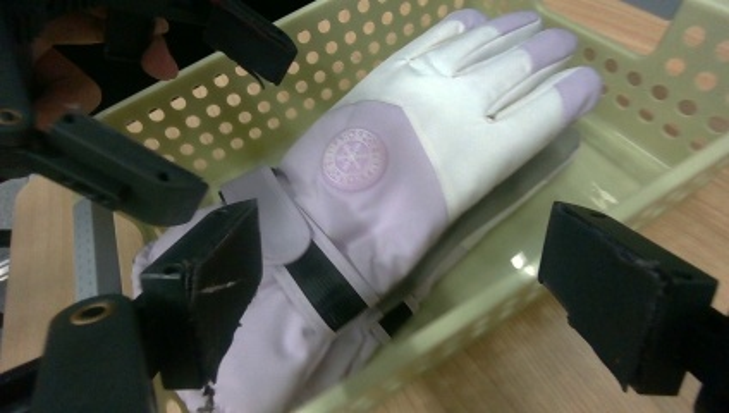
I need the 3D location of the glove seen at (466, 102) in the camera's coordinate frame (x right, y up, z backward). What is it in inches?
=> (1.8, 1.8, -6.4)
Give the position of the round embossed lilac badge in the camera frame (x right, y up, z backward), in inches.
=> (-0.1, 0.9, -6.4)
